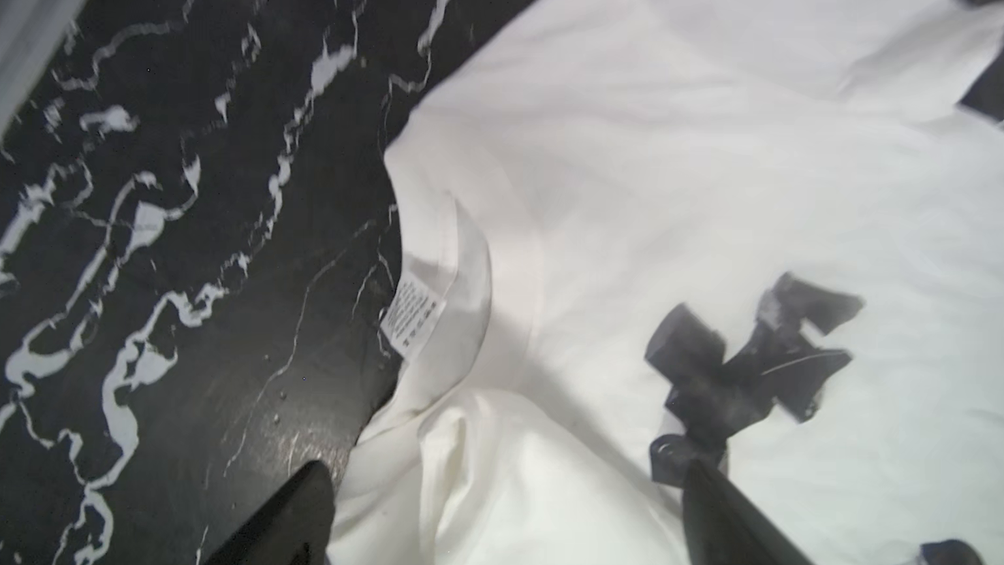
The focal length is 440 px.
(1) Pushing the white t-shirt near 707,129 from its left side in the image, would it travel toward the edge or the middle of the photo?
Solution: The edge
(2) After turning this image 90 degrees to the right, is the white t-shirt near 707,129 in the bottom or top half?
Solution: Bottom
